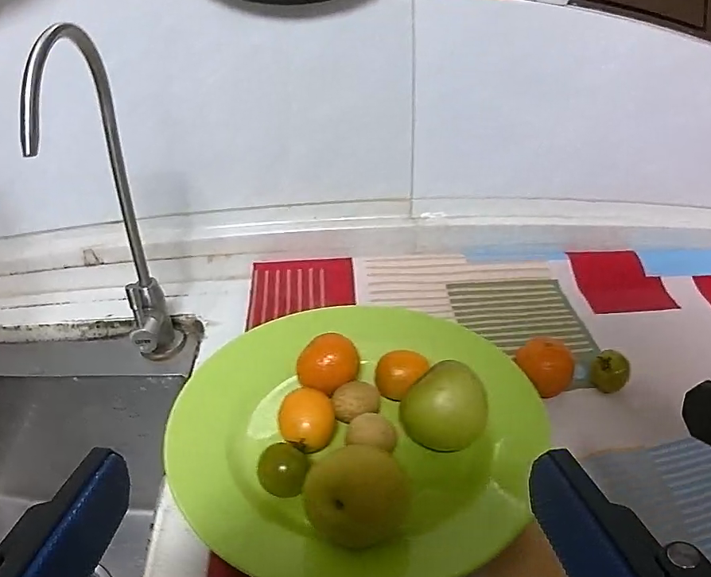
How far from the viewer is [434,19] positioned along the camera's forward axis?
0.35 m

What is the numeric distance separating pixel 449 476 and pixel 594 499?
0.582 ft

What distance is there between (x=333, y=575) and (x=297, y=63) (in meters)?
0.36

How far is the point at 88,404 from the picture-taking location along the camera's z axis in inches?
12.94

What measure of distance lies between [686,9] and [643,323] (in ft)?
1.23

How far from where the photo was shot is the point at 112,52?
0.34m

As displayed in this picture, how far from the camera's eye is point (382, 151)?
0.41m

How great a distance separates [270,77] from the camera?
0.37 meters

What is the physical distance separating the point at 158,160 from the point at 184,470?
0.28 meters

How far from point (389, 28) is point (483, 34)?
7.9cm

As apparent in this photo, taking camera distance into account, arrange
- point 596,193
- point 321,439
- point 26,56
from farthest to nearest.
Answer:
point 596,193 → point 26,56 → point 321,439

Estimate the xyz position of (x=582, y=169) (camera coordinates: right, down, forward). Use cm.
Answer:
(22.1, -11.7, 43.0)

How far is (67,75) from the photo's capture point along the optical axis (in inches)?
13.40

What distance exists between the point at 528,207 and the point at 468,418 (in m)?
0.27

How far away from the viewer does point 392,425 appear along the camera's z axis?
28.1cm

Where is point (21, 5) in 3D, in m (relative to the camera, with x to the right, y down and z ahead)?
(-0.283, -0.253, 0.297)

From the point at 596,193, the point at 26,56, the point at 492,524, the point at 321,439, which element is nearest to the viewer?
the point at 492,524

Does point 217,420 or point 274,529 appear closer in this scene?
point 274,529

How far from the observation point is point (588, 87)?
15.16 inches

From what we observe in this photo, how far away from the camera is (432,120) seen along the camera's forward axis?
398mm

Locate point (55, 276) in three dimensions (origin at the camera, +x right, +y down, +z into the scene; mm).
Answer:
(-300, -16, 425)

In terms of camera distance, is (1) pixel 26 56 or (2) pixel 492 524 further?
(1) pixel 26 56

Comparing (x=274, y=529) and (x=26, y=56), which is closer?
(x=274, y=529)
